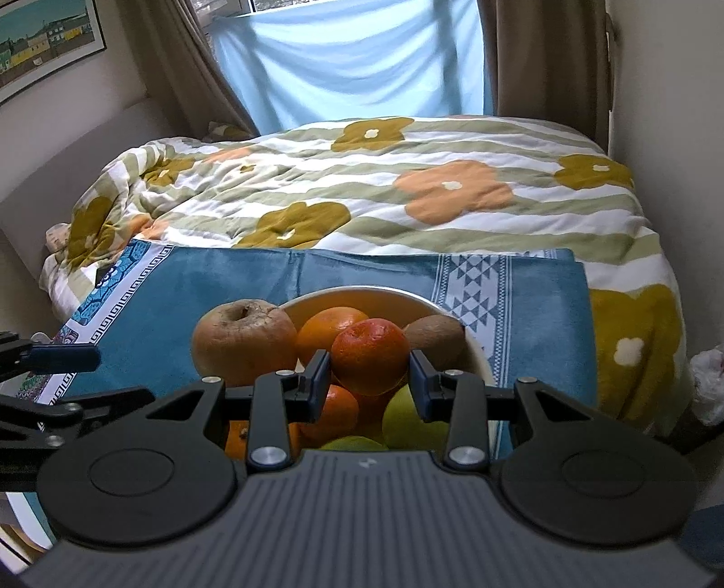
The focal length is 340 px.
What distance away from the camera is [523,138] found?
892 millimetres

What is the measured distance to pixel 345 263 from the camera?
35.2 cm

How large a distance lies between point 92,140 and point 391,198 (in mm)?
1432

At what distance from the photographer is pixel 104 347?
1.069ft

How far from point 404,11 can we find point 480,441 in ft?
5.126

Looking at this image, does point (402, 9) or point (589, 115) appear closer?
point (589, 115)

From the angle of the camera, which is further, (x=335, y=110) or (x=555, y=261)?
(x=335, y=110)

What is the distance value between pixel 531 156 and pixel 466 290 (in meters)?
0.735

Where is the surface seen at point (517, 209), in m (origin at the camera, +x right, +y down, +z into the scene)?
(0.330, -0.154, 0.672)

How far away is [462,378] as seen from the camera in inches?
3.72

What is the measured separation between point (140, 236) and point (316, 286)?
972 mm

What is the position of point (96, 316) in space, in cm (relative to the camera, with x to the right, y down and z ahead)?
(-39.6, 5.4, 37.6)

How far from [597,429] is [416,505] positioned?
0.149 feet

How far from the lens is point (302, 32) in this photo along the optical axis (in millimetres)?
1237

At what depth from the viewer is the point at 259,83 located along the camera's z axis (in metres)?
1.460

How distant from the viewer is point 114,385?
280 mm

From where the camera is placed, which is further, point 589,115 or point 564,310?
point 589,115

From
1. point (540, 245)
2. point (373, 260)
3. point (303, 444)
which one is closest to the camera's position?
point (303, 444)

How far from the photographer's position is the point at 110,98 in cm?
115.8

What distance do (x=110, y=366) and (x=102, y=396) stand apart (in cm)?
26.8

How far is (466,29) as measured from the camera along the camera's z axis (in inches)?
42.54

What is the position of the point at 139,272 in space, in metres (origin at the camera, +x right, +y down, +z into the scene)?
(-0.346, -0.012, 0.432)

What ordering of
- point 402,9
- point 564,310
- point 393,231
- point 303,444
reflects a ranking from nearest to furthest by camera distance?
1. point 303,444
2. point 564,310
3. point 393,231
4. point 402,9
